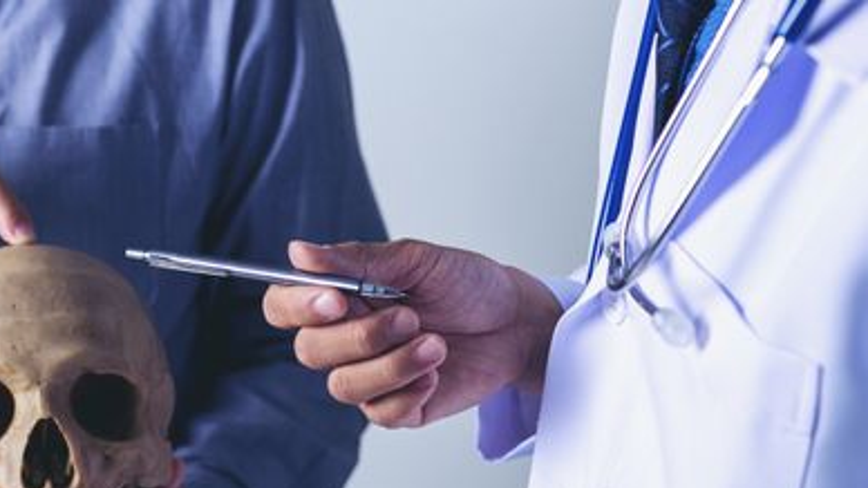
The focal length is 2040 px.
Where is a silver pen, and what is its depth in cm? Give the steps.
Position in the image: (260, 274)
Edge pixels: (126, 254), (406, 294)
Size in the image = √((406 - 126)² + (294 - 254)²) = 283 px
True size ≈ 14.3 cm
Distance = focal length × true size / size in the image = 2040 × 14.3 / 283 = 103.1 cm
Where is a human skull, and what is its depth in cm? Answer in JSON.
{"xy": [43, 430], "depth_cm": 106.1}
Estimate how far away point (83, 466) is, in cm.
105.3
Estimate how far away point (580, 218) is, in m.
1.443
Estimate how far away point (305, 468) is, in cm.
134.6
